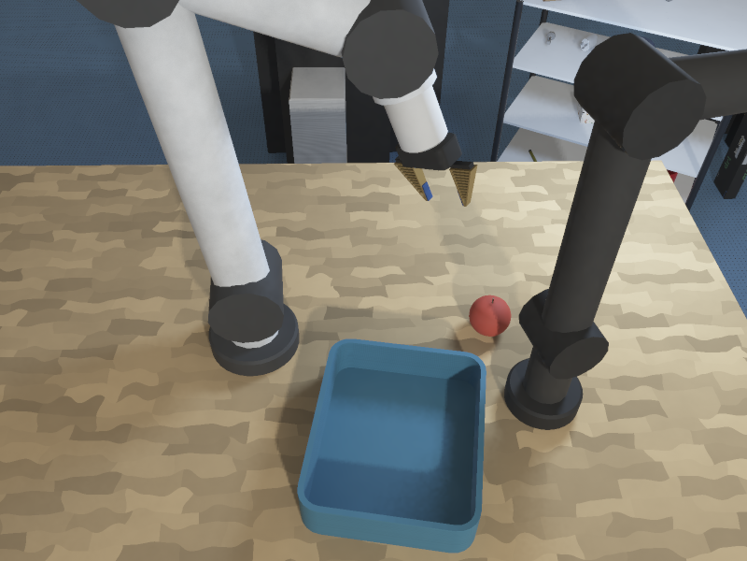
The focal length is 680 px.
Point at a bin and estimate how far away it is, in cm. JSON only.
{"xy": [397, 447], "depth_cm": 94.8}
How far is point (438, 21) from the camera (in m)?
2.320
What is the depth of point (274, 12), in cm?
68.7
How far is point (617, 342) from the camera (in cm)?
108.5
